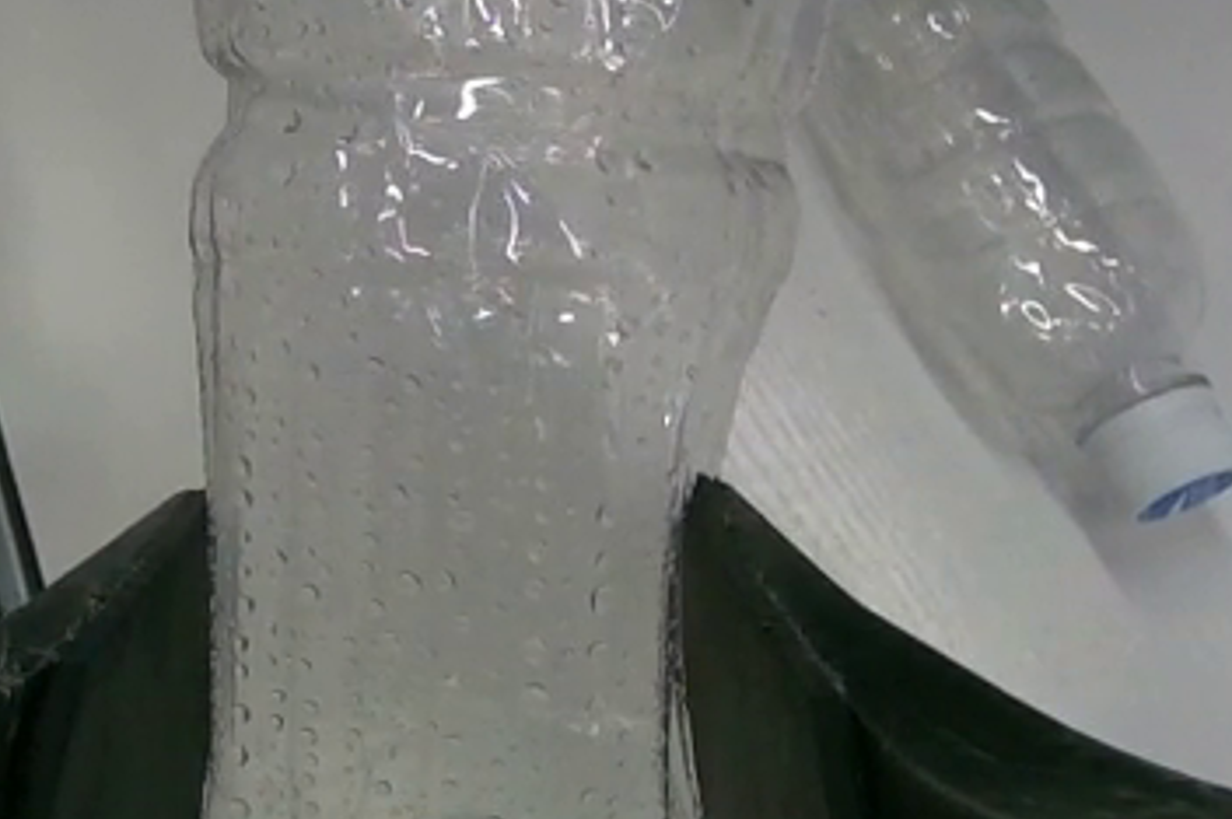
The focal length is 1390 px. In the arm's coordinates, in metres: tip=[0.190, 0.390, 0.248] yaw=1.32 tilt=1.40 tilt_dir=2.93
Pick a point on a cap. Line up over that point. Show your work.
Cap: pixel (1170, 453)
Going straight down, the gripper lands at: (455, 521)
Gap right in the picture ≈ 0.119 m
Gap up in the picture ≈ 0.077 m
Picture right, in the arm's axes = (cos(yaw), sin(yaw)) = (cos(1.32), sin(1.32)) = (0.248, 0.969)
Picture up, in the arm's axes = (-sin(yaw), cos(yaw)) = (-0.969, 0.248)
Move = gap right * picture right + gap up * picture up = 0.119 * (0.248, 0.969) + 0.077 * (-0.969, 0.248) = (-0.045, 0.134) m
Goal = tip + move = (0.190, 0.390) + (-0.045, 0.134) = (0.145, 0.524) m
Distance to move = sqrt((-0.045)^2 + 0.134^2) = 0.141 m
Lined up before the move (within 0.02 m)? 0.141 >= 0.02, so no
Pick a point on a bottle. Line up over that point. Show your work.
Bottle: pixel (1030, 246)
Going straight down, the gripper lands at: (455, 521)
Gap right in the picture ≈ 0.095 m
Gap up in the picture ≈ 0.122 m
Picture right, in the arm's axes = (cos(yaw), sin(yaw)) = (cos(1.32), sin(1.32)) = (0.248, 0.969)
Picture up, in the arm's axes = (-sin(yaw), cos(yaw)) = (-0.969, 0.248)
Move = gap right * picture right + gap up * picture up = 0.095 * (0.248, 0.969) + 0.122 * (-0.969, 0.248) = (-0.095, 0.122) m
Goal = tip + move = (0.190, 0.390) + (-0.095, 0.122) = (0.095, 0.512) m
Distance to move = sqrt((-0.095)^2 + 0.122^2) = 0.155 m
Lined up before the move (within 0.02 m)? 0.155 >= 0.02, so no
